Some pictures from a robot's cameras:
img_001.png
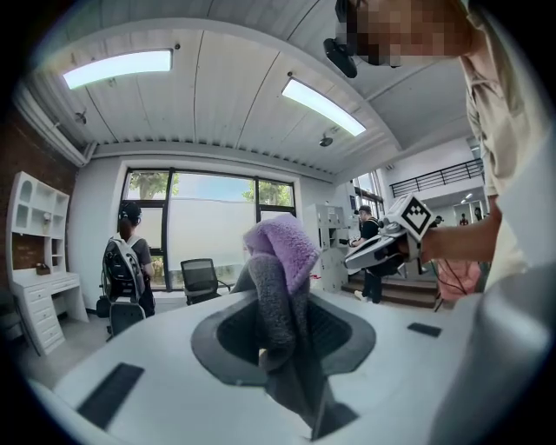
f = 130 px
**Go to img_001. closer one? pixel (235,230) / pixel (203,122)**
Pixel (203,122) is nearer.

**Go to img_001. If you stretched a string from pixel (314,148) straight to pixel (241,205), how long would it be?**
I'd say 1.87 m.

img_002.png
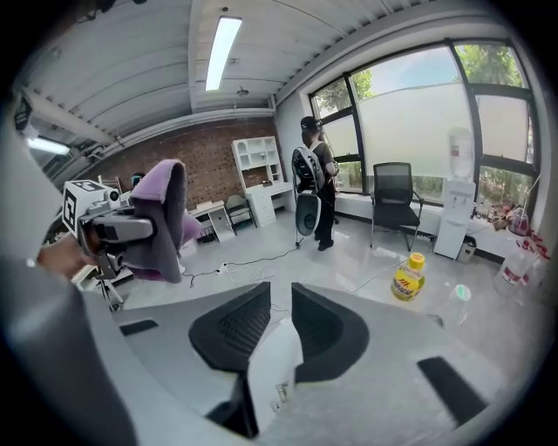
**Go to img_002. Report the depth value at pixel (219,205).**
Depth: 2.38 m.

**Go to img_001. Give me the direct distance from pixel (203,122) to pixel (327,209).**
Close to 2.69 m.

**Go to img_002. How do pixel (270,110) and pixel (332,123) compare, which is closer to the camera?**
Going with pixel (332,123).

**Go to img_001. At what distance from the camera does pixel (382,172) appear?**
Roughly 5.96 m from the viewpoint.

